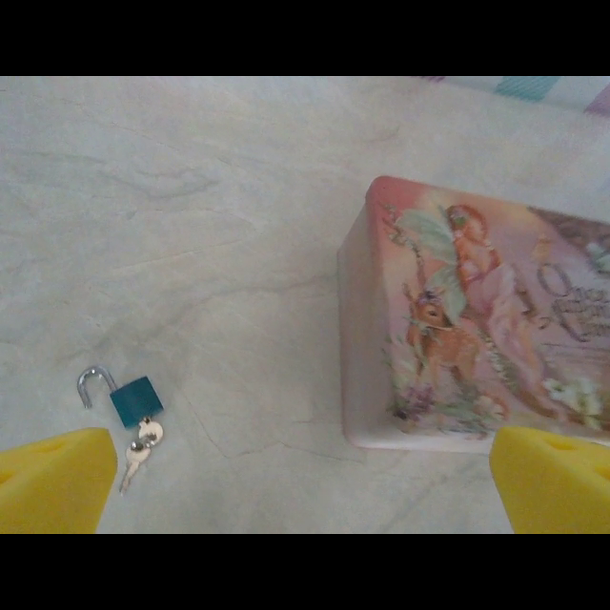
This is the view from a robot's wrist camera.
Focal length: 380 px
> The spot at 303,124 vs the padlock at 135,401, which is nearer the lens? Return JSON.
{"estimate": "padlock at 135,401"}
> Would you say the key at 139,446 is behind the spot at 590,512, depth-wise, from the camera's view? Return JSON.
{"estimate": true}
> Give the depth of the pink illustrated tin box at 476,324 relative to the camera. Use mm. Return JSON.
{"estimate_mm": 225}
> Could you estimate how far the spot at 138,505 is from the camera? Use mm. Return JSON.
{"estimate_mm": 216}
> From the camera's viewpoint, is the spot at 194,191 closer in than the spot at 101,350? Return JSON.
{"estimate": false}
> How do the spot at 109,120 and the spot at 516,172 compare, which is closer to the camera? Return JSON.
{"estimate": "spot at 109,120"}
